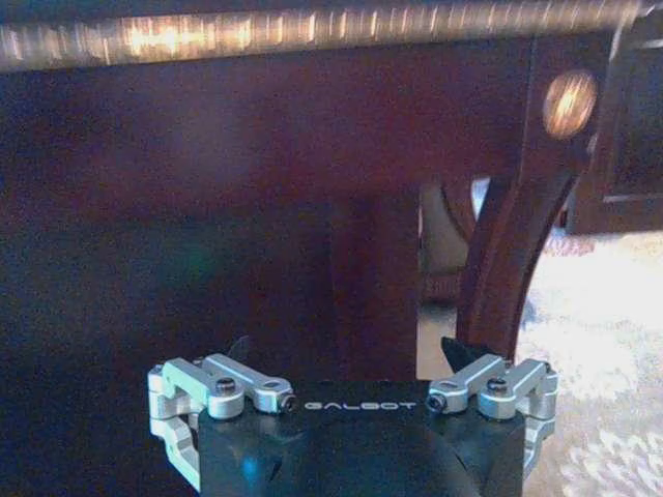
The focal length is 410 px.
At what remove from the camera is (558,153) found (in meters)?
0.347

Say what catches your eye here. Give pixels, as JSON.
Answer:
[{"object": "leg", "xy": [509, 259]}]

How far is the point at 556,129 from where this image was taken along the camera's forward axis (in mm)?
336

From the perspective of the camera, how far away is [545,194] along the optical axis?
380mm

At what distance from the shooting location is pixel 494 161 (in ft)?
1.123

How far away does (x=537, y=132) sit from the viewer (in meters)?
0.335

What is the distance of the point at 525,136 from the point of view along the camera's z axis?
1.101 feet

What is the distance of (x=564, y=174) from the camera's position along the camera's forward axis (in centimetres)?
36.4
